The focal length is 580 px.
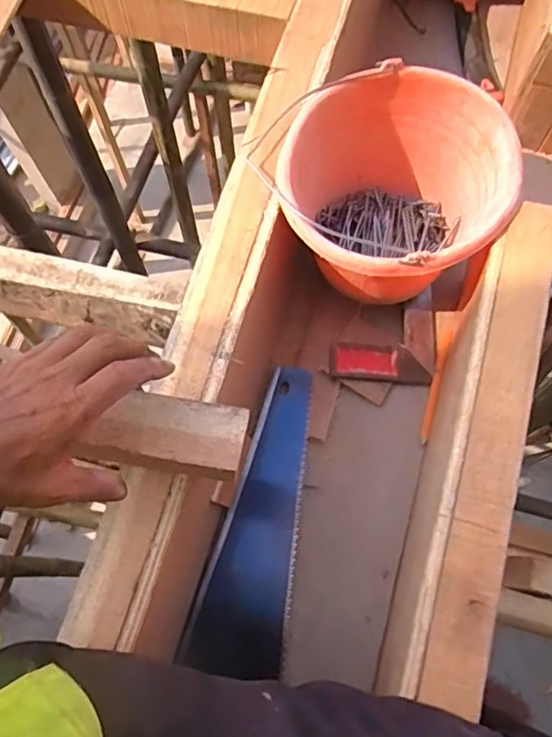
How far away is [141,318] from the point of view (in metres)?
0.549

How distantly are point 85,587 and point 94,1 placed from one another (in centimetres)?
66.9

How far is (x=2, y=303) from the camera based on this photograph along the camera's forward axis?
0.575 m

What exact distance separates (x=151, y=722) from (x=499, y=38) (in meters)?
0.992

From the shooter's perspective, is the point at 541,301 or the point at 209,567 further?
the point at 209,567

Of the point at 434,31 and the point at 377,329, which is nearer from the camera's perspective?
the point at 377,329

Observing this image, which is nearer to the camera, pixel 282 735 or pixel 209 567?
pixel 282 735

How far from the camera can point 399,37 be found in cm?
89.0

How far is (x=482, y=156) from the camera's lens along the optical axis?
65.5 cm

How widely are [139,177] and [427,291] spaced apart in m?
1.860

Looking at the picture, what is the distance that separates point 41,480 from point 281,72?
0.508m

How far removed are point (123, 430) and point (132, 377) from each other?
6.9cm

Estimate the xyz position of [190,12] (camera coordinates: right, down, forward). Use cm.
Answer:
(-10.1, -41.7, 67.9)

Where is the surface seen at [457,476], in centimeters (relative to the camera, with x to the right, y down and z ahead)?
(15.0, 8.9, 47.9)

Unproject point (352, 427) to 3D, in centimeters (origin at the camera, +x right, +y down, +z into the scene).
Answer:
(9.0, 6.9, 67.8)

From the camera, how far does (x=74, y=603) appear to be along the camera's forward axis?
0.459 metres

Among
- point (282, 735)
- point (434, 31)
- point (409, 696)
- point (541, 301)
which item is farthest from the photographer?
point (434, 31)

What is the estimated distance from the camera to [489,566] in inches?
17.85

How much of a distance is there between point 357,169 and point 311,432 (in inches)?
14.25

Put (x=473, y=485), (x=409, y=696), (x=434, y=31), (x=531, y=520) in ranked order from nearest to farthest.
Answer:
(x=409, y=696)
(x=473, y=485)
(x=434, y=31)
(x=531, y=520)

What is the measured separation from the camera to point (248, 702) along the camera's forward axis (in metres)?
0.369

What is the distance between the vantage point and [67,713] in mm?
304

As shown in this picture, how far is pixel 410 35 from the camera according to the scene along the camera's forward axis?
2.923 ft
